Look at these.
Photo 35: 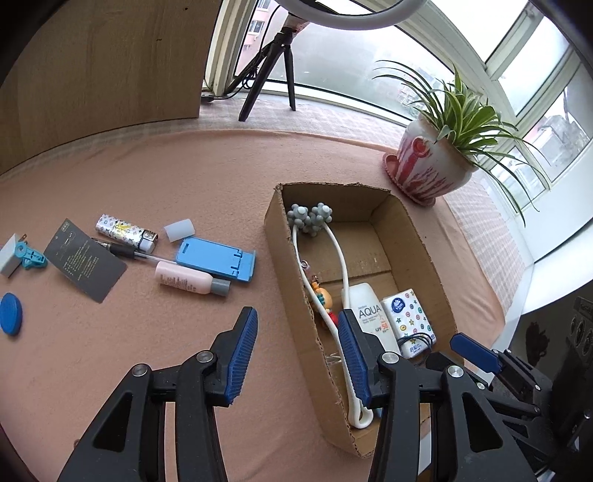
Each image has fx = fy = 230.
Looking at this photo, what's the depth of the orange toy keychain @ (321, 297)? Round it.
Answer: 21 centimeters
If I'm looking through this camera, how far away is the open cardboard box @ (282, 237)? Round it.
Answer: 20 centimeters
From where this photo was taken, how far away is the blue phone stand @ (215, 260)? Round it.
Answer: 21 centimeters
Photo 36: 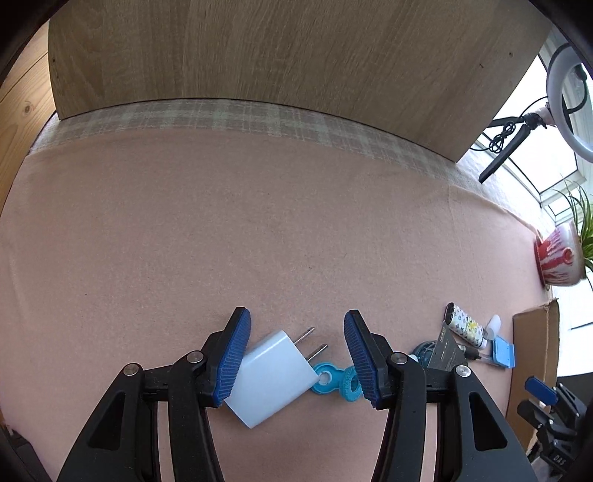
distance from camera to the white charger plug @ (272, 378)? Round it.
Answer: 10 centimeters
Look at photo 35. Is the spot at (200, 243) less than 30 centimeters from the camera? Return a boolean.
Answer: true
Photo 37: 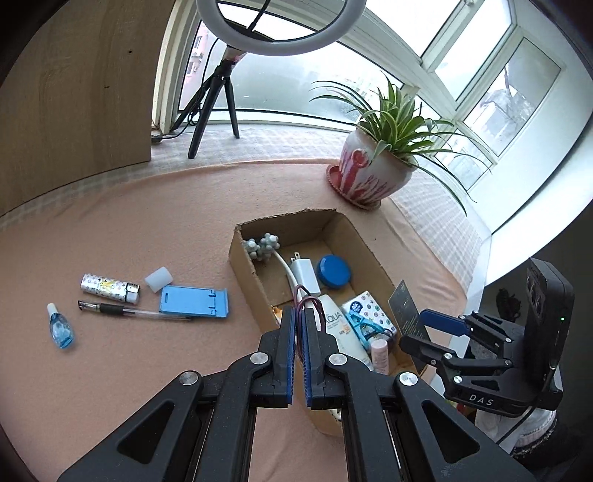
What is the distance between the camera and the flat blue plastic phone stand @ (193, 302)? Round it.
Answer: 23 centimeters
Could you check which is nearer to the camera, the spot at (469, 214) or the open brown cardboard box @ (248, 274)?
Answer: the open brown cardboard box @ (248, 274)
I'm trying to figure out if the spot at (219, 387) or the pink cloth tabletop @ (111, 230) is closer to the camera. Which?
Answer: the spot at (219, 387)
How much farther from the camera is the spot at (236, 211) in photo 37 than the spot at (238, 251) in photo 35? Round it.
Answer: 11 centimeters
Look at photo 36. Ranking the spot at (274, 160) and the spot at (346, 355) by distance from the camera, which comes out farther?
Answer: the spot at (274, 160)
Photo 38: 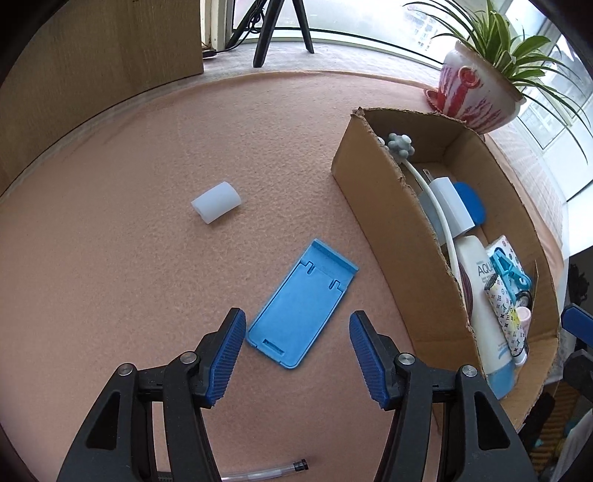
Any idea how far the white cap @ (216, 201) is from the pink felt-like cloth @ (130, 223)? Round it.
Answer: 7 centimeters
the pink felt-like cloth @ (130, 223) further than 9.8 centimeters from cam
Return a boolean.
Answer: true
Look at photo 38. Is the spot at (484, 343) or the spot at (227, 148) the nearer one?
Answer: the spot at (484, 343)
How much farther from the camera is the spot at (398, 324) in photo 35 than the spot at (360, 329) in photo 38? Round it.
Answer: 12 centimeters
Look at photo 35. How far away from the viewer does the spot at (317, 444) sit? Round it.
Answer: 16 centimeters
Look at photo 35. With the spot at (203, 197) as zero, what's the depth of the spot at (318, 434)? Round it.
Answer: -8 centimeters
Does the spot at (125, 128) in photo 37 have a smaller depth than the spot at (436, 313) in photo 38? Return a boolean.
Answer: false
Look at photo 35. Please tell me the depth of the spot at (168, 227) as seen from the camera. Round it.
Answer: 21 centimeters
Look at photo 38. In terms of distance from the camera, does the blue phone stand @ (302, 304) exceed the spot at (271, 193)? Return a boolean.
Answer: false
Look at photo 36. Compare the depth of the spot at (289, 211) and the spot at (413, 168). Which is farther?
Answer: the spot at (413, 168)
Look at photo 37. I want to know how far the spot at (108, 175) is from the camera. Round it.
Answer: 27 centimeters
